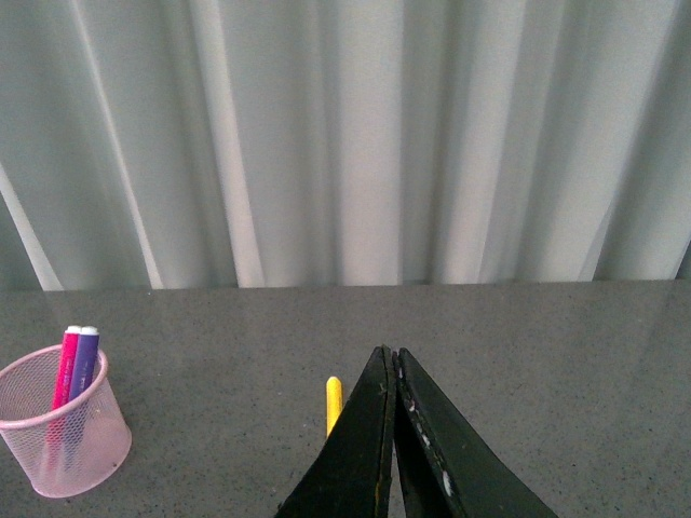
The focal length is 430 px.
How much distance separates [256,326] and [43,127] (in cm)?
38.0

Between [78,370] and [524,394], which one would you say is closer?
[78,370]

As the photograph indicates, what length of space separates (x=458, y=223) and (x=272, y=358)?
12.45 inches

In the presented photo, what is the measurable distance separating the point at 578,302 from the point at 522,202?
0.535ft

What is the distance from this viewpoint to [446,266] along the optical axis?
0.653 metres

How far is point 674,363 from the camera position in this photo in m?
0.492

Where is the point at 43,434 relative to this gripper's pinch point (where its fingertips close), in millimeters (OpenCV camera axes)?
(-230, 103, 212)

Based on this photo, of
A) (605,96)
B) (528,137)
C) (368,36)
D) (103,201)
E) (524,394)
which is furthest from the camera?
(103,201)

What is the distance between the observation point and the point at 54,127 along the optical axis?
563 millimetres

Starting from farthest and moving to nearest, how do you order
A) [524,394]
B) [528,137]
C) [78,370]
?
[528,137] > [524,394] > [78,370]

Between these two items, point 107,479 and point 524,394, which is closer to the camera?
point 107,479

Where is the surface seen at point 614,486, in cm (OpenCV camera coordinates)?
(22.9, 18.9, 36.2)

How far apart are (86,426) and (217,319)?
250mm

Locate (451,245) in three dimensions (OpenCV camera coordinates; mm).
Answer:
(156, -28, 632)

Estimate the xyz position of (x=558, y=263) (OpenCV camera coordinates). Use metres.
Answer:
(0.321, -0.001, 0.644)

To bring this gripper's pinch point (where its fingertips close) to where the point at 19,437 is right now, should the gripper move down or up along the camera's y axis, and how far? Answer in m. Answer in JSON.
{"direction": "down", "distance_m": 0.102}

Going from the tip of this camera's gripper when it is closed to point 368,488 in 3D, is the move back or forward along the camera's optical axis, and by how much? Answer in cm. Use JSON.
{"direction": "back", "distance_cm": 4.1}

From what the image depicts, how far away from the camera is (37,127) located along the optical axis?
54.9cm

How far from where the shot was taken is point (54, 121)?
1.838 feet

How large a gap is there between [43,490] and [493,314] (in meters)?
0.520

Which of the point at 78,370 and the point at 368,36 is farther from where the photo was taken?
the point at 368,36

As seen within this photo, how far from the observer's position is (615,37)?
0.492 meters

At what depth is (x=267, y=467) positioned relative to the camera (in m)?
0.380

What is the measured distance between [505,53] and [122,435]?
57.0 cm

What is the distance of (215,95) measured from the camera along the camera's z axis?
1.715 ft

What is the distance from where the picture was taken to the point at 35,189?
57.3cm

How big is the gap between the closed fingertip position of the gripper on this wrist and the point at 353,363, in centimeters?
40.9
